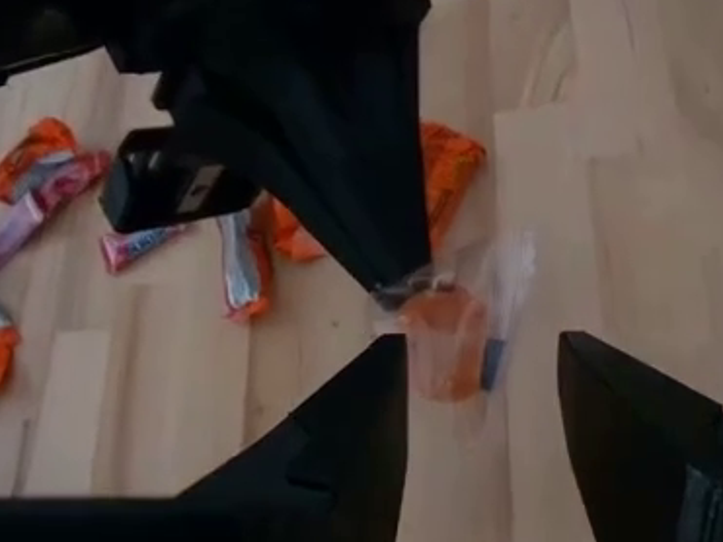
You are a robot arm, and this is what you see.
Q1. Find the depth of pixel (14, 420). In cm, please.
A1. Approximately 39.2 cm.

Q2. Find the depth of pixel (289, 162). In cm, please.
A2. Approximately 16.3 cm.

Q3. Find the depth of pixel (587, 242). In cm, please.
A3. Approximately 29.8 cm.

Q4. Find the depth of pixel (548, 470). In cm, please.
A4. Approximately 27.6 cm.

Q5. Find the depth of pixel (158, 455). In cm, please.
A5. Approximately 35.0 cm.

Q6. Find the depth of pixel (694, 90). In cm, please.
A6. Approximately 29.9 cm.

